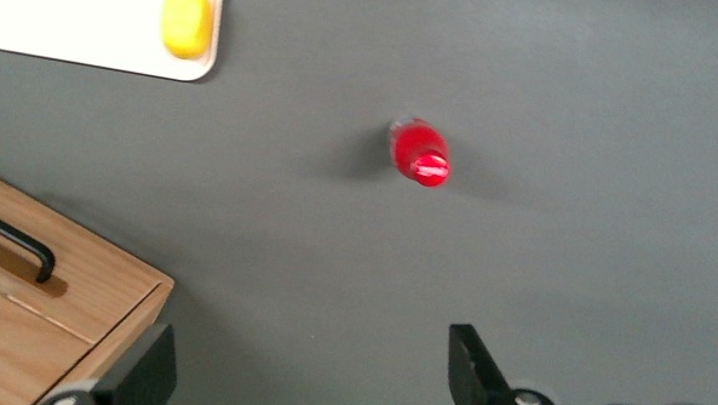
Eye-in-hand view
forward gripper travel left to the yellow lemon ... 0.358 m
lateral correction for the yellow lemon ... Left
